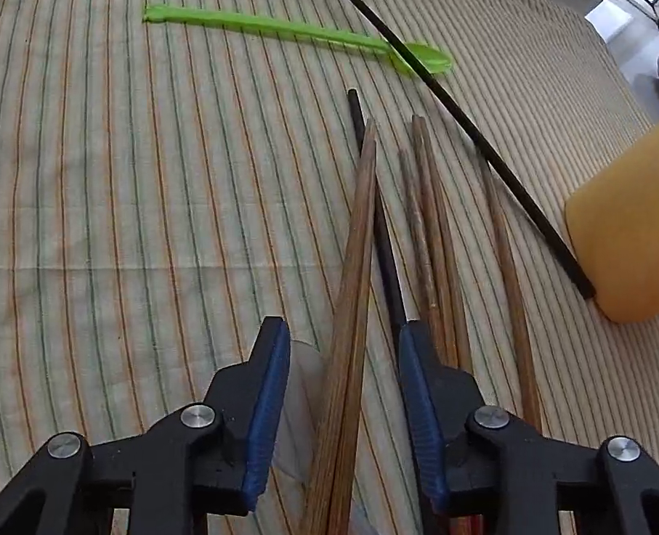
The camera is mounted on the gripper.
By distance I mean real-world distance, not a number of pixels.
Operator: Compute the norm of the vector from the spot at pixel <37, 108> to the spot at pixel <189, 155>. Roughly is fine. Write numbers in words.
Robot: Sixty-seven millimetres.
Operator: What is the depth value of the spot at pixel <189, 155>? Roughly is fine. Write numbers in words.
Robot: One hundred sixty-two millimetres.
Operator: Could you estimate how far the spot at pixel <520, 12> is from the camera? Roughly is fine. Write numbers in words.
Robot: Three hundred thirty-eight millimetres.
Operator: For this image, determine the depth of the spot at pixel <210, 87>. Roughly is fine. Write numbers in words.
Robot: One hundred seventy-six millimetres.
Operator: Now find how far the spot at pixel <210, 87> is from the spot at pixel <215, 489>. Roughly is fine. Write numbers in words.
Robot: One hundred sixty-one millimetres.
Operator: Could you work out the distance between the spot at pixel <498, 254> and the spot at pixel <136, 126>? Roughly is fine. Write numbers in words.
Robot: One hundred seventy-five millimetres.
